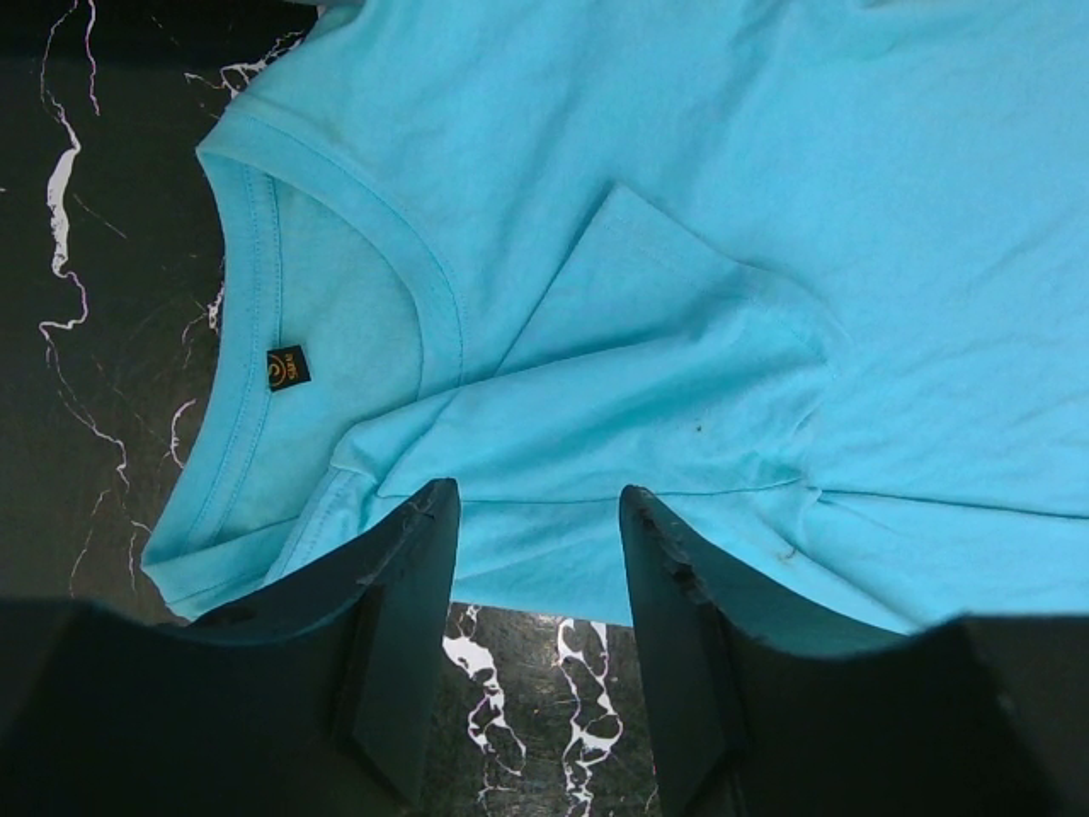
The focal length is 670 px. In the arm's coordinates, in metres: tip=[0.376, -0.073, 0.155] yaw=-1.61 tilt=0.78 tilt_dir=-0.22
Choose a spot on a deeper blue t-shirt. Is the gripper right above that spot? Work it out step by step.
Deeper blue t-shirt: at (735, 256)
Going straight down, the gripper lands at: (487, 428)
Error right in the picture ≈ 0.111 m
Error up in the picture ≈ 0.075 m
Picture right, in the arm's axes = (cos(yaw), sin(yaw)) = (cos(-1.61), sin(-1.61)) = (-0.039, -0.999)
Picture up, in the arm's axes = (-sin(yaw), cos(yaw)) = (0.999, -0.039)
Move = error right × picture right + error up × picture up = 0.111 × (-0.039, -0.999) + 0.075 × (0.999, -0.039) = (0.071, -0.114) m
Target = tip + move = (0.376, -0.073) + (0.071, -0.114) = (0.447, -0.187) m
Length of the move = √(0.071² + (-0.114)²) = 0.134 m
Lined up (within 0.02 m)? 0.134 ≥ 0.02, so no
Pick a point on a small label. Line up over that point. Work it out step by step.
Small label: at (290, 370)
Going straight down, the gripper lands at: (487, 428)
Error right in the picture ≈ -0.079 m
Error up in the picture ≈ 0.024 m
Picture right, in the arm's axes = (cos(yaw), sin(yaw)) = (cos(-1.61), sin(-1.61)) = (-0.039, -0.999)
Picture up, in the arm's axes = (-sin(yaw), cos(yaw)) = (0.999, -0.039)
Move = error right × picture right + error up × picture up = -0.079 × (-0.039, -0.999) + 0.024 × (0.999, -0.039) = (0.027, 0.078) m
Target = tip + move = (0.376, -0.073) + (0.027, 0.078) = (0.403, 0.005) m
Length of the move = √(0.027² + 0.078²) = 0.083 m
Lined up before the move (within 0.02 m)? 0.083 ≥ 0.02, so no
